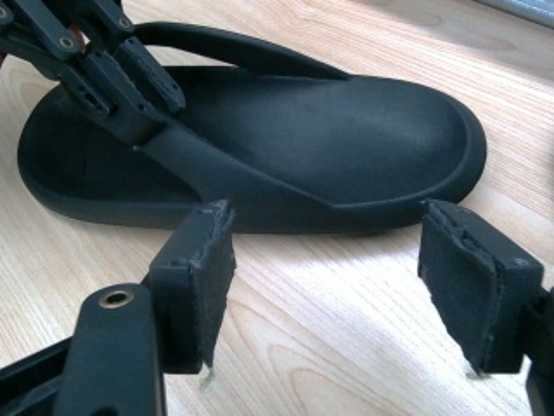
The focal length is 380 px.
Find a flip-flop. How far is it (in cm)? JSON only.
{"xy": [324, 146], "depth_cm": 20.1}
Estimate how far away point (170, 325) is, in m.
0.070
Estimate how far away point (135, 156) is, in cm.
21.9
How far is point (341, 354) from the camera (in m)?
0.166
